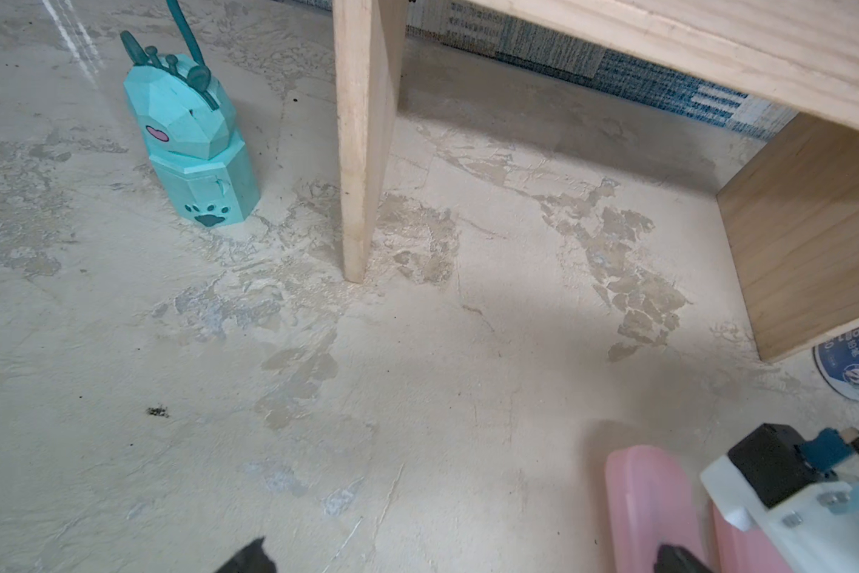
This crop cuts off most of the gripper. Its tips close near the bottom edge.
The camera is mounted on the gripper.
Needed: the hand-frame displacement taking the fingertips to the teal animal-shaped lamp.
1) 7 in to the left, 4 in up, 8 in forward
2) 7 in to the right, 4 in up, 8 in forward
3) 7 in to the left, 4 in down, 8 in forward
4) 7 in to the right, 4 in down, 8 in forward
1) 7 in to the left, 4 in up, 8 in forward
